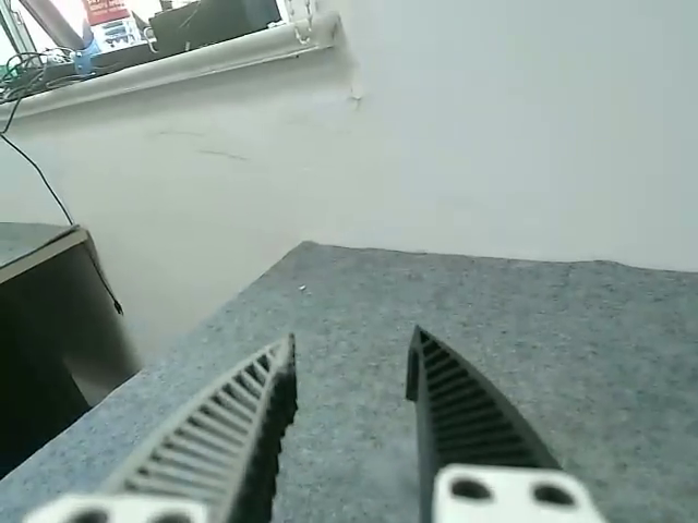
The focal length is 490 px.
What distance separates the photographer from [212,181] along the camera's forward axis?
71.0 centimetres

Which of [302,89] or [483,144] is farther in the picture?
[302,89]

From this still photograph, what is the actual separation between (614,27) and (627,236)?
0.176 meters

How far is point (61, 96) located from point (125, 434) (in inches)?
23.43

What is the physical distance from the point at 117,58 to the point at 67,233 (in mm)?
370

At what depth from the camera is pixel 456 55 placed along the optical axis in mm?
448

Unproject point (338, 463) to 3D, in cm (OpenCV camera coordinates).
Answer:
(-0.6, 13.6, 33.2)

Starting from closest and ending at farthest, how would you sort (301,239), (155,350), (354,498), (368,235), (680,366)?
(354,498), (680,366), (368,235), (301,239), (155,350)

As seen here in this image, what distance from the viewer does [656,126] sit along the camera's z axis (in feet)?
1.278

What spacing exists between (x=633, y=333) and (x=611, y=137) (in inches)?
6.37

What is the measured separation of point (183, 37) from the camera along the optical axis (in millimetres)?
618

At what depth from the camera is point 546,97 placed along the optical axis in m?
0.423

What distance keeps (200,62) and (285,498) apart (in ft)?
1.637

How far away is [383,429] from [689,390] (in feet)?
0.671

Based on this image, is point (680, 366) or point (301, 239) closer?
point (680, 366)

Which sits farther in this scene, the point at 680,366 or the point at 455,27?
the point at 455,27

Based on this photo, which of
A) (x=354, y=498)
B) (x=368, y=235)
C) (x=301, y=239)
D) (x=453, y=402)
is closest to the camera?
(x=453, y=402)

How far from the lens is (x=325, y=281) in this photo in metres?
0.566

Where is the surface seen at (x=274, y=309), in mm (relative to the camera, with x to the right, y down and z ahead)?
(-79, 52, 533)

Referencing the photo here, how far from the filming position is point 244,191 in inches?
26.93

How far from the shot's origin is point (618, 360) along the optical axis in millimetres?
361

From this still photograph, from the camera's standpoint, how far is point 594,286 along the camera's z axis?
0.446 meters

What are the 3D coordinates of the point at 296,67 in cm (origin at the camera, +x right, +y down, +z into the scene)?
(-5.6, -21.6, 54.5)
